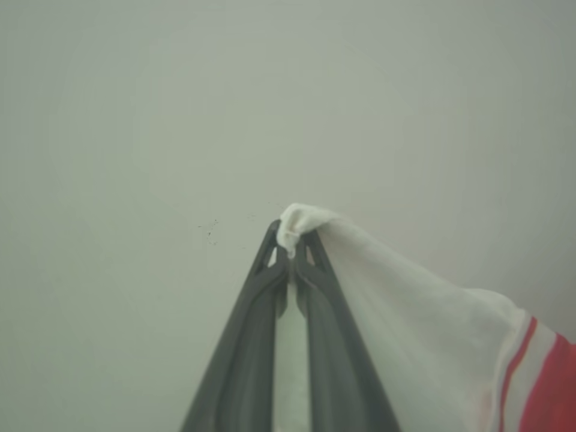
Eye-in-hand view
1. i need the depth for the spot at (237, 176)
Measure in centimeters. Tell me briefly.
41.2 centimetres from the camera.
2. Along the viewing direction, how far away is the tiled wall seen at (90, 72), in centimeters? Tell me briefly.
I can't tell, because I don't see any tiled wall.
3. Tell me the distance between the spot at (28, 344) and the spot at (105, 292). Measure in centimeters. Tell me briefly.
My estimate is 11.0 centimetres.
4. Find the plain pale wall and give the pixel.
(99, 120)
